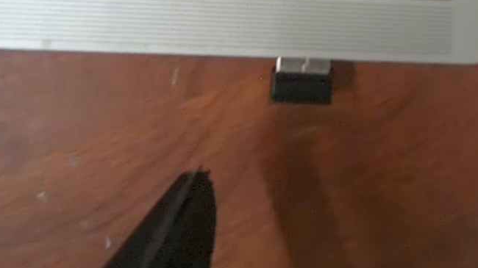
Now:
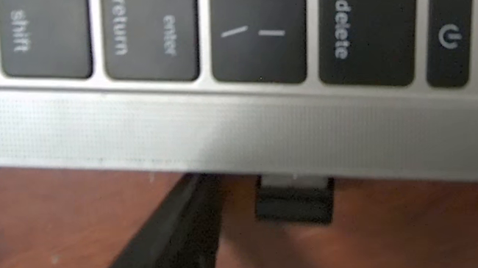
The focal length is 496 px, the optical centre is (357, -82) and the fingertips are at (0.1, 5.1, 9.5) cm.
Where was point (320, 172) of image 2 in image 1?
[325, 56]
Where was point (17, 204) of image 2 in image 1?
[44, 108]
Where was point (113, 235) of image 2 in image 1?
[132, 136]
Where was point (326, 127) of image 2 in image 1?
[331, 18]
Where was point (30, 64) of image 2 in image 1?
out of view
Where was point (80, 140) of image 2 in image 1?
[129, 27]
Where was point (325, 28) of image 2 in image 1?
out of view
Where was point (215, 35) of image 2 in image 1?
out of view
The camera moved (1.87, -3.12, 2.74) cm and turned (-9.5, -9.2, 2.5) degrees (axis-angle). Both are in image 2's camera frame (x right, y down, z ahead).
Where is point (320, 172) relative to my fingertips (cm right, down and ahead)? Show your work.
In image 1: (325, 56)
Lens distortion: small
With the camera's turn undone = (325, 56) rotated by (9.5, 9.2, -2.5) degrees = (409, -30)
Parallax in y = -30 - 172 = -202 px
Pixels from centre = -30 - (-82) = 52 px
Depth = (focal length * move down - pixels from centre * move ahead) / parallax = (496 * (-3.12) - 52 * 2.74) / (-202) = (-1547.52 - 142.48) / (-202) = -1690 / (-202) = 8.4 cm
Right of the camera ~ -0.6 cm
Down from the camera ~ 4.0 cm
From the fingertips = (right, down, depth) - fingertips = (-0.6, 4.0, 8.4) - (0.1, 5.1, 9.5) = (-0.7, -1.1, -1.1) cm
Between the fingers? maybe
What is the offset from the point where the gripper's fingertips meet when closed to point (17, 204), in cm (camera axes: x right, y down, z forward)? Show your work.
In image 1: (44, 108)
Lens distortion: small
With the camera's turn undone = (44, 108) rotated by (9.5, 9.2, -2.5) degrees = (163, 18)
Parallax in y = 18 - 204 = -186 px
Pixels from centre = 18 - (-82) = 100 px
Depth = (focal length * move down - pixels from centre * move ahead) / parallax = (496 * (-3.12) - 100 * 2.74) / (-186) = (-1547.52 - 274) / (-186) = -1821.52 / (-186) = 9.8 cm
Right of the camera ~ -6.7 cm
Down from the camera ~ 5.3 cm
From the fingertips = (right, down, depth) - fingertips = (-6.7, 5.3, 9.8) - (0.1, 5.1, 9.5) = (-6.8, 0.2, 0.3) cm
Between the fingers? no
